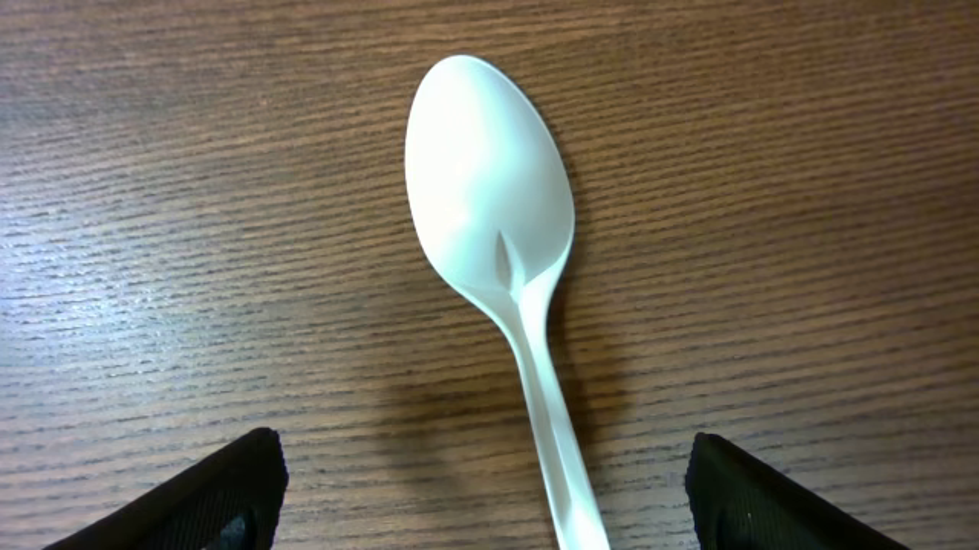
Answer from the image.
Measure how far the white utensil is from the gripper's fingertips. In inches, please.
about 2.4 inches

